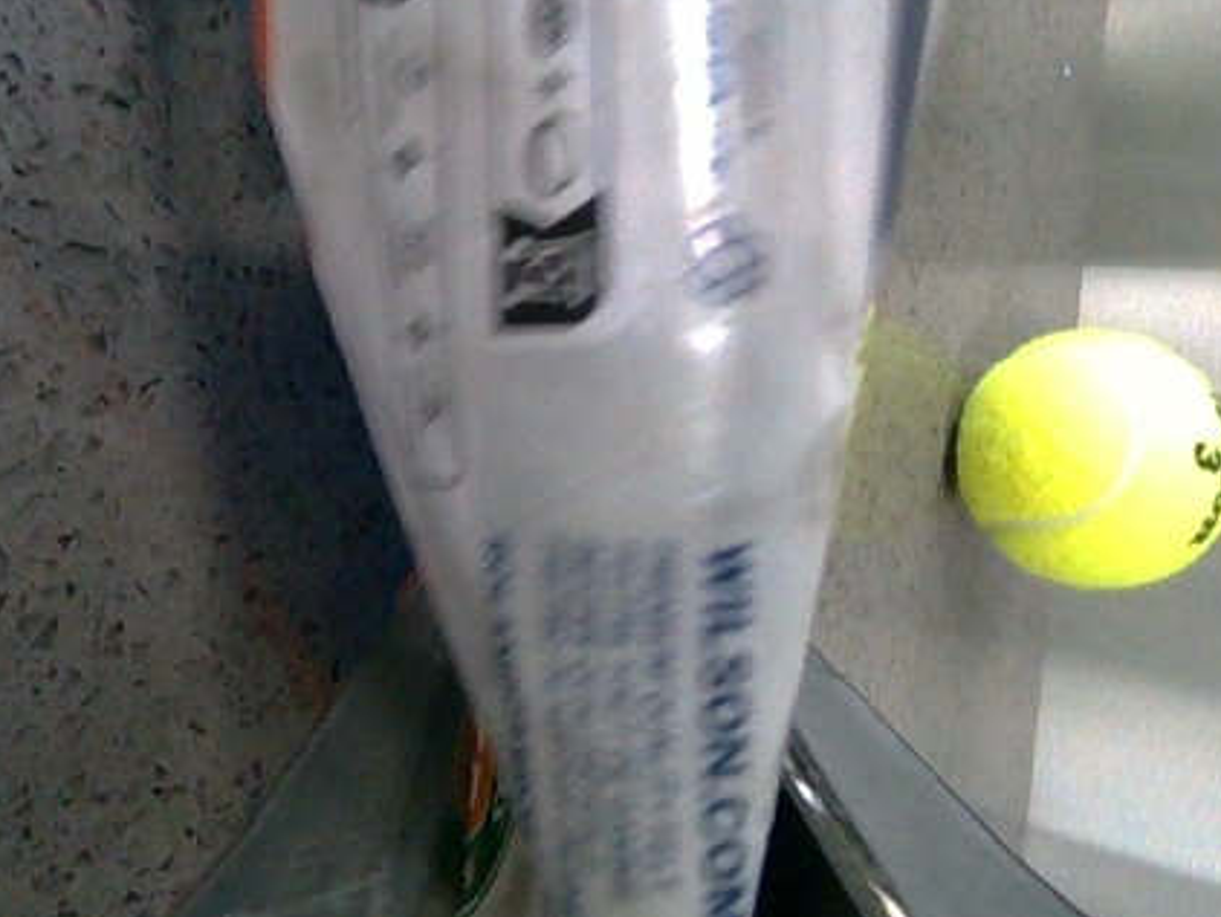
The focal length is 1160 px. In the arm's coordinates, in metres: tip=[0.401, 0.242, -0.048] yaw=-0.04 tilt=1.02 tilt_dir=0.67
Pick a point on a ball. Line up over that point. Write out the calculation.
Ball: pixel (1098, 444)
Where the gripper would land: (216, 540)
Gap right in the image ≈ 0.231 m
Gap up in the image ≈ 0.008 m
Image right, in the arm's axes = (cos(yaw), sin(yaw)) = (cos(-0.04), sin(-0.04)) = (0.999, -0.040)
Image up, in the arm's axes = (-sin(yaw), cos(yaw)) = (0.040, 0.999)
Move = gap right × image right + gap up × image up = 0.231 × (0.999, -0.040) + 0.008 × (0.040, 0.999) = (0.231, -0.001) m
New position = tip + move = (0.401, 0.242) + (0.231, -0.001) = (0.632, 0.241) m
Distance to move = √(0.231² + (-0.001)²) = 0.231 m
Already lined up (within 0.02 m)? 0.231 ≥ 0.02, so no
